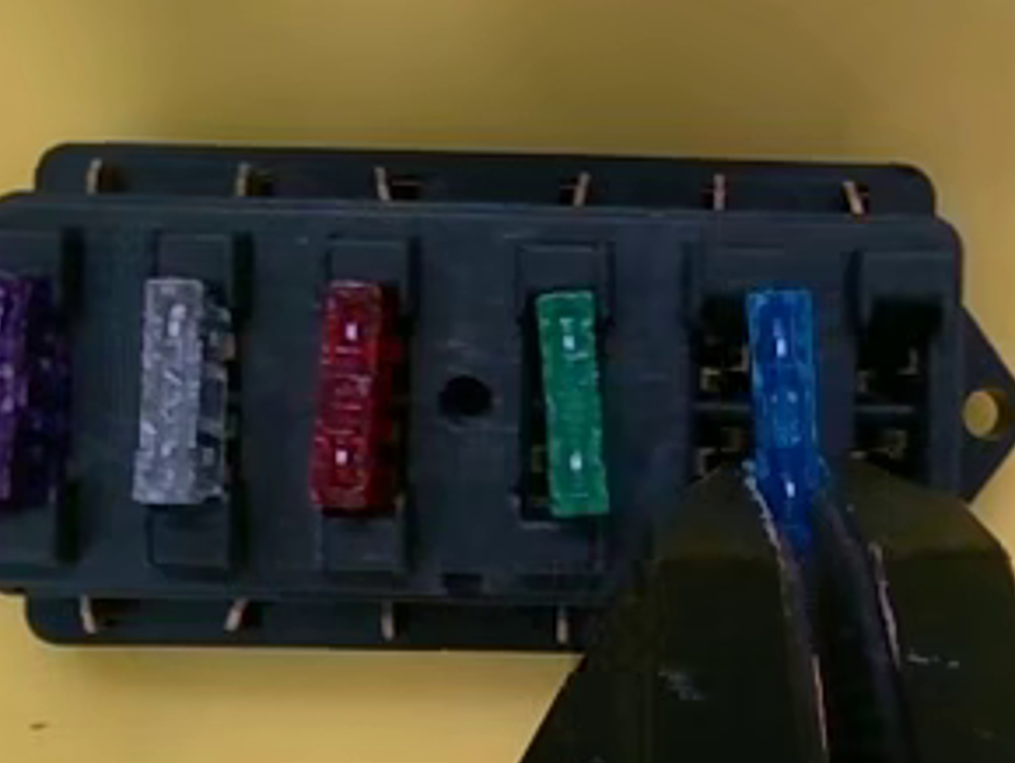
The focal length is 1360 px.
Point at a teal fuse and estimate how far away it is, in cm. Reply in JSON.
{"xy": [561, 313], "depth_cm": 11.7}
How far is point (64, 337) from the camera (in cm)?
12.0
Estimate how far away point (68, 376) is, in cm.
12.0
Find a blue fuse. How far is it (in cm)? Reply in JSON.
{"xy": [785, 383], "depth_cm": 10.4}
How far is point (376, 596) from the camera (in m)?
0.123
